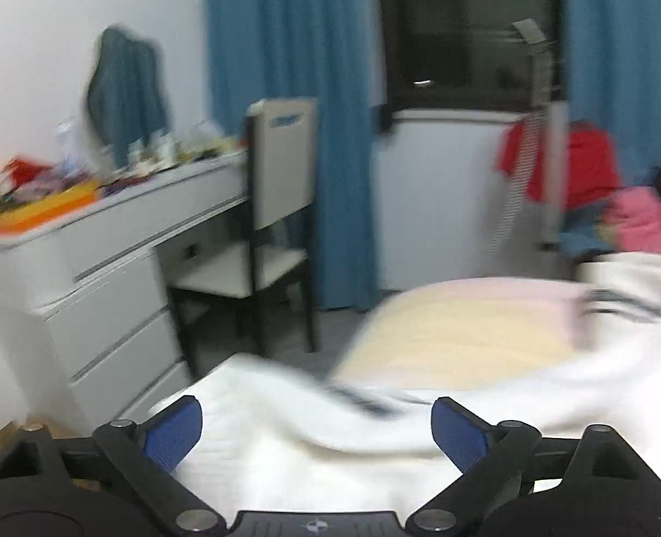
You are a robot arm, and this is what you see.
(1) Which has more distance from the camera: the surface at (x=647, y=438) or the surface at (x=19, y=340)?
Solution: The surface at (x=19, y=340).
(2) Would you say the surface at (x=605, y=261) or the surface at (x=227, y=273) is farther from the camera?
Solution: The surface at (x=227, y=273).
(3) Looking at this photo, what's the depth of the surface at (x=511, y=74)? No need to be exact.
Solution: 1.43 meters.
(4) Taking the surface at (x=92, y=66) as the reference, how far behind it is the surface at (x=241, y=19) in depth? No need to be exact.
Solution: 0.46 meters.
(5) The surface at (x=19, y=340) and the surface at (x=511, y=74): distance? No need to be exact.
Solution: 1.95 meters.
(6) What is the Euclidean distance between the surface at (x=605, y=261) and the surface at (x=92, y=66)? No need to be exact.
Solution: 1.57 meters.
